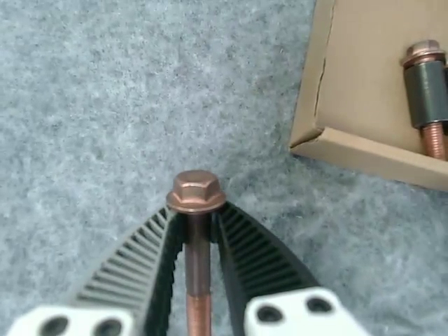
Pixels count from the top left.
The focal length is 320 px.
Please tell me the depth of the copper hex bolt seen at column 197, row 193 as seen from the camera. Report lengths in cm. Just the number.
11.2

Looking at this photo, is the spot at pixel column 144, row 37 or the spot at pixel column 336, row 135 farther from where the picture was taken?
spot at pixel column 144, row 37

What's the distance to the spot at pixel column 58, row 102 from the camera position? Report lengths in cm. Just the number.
17.0

